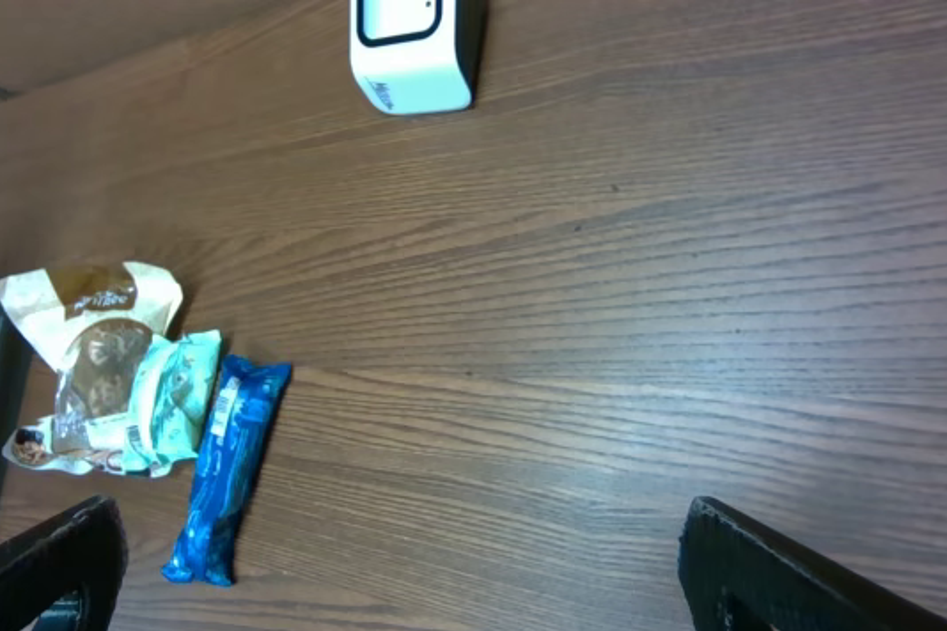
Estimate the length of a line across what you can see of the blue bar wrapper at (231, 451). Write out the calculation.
Real size ≈ 17.4 cm
Edges: (196, 579), (255, 367)
Size in pixels = √((255 − 196)² + (579 − 367)²) = 220 px
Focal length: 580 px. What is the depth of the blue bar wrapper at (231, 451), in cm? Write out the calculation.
Distance = focal length × real size / size in pixels = 580 × 17.4 / 220 = 45.9 cm
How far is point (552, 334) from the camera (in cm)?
38.6
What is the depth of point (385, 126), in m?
0.489
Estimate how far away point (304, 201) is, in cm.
51.8
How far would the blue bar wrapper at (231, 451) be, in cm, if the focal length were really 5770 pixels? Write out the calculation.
Distance = focal length × real size / size in pixels = 5770 × 17.4 / 220 = 456.4 cm
